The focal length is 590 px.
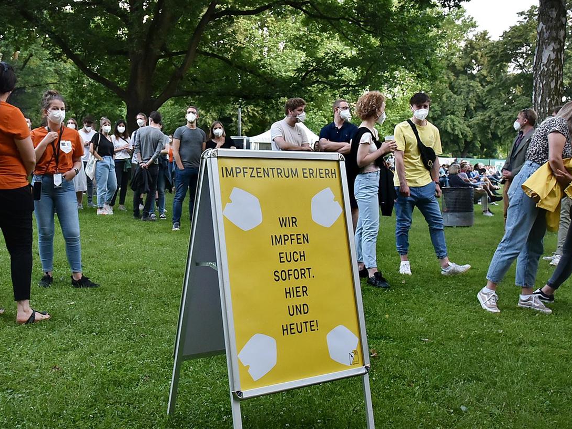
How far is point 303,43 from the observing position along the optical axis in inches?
849

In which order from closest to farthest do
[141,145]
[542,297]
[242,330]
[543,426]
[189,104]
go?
[242,330], [543,426], [542,297], [141,145], [189,104]

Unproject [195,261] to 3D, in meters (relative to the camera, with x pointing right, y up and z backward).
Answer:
(-0.47, -0.25, -3.11)

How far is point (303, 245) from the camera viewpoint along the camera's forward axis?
2950 mm

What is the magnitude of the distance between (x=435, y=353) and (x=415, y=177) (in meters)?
2.76

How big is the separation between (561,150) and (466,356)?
2069 millimetres

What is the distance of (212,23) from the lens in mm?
21048

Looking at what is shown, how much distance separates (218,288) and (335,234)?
75 cm

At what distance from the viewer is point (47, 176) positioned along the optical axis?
18.1 feet

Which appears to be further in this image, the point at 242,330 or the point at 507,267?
the point at 507,267

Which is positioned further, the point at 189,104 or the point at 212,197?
the point at 189,104

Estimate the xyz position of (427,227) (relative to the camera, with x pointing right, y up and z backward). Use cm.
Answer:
(285, -26, -1191)

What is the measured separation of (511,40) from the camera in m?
39.1

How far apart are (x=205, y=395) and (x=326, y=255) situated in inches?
46.4

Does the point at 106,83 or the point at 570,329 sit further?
the point at 106,83

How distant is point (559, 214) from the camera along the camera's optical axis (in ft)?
17.1

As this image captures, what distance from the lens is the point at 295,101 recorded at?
22.3 ft

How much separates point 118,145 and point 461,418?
10767mm

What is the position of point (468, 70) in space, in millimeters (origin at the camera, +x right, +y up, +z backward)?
(14477, 11390, -46787)

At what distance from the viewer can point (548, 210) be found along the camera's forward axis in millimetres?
5141

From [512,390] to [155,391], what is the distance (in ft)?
7.04

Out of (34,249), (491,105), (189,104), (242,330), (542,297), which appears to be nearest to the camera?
(242,330)

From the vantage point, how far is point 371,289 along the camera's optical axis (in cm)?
601
